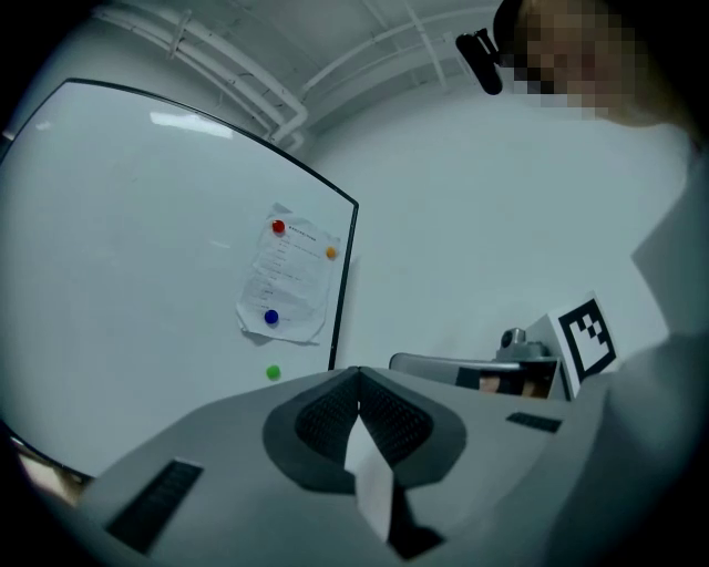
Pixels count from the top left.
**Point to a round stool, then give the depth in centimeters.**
not in the image

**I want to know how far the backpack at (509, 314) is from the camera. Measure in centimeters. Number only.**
not visible

**Quick one: depth of the red magnet at (278, 227) in centimeters? Number only.**
35.5

**Checking: how far is the orange magnet at (329, 253) from my camera right now in centimeters? Number only.**
45.2

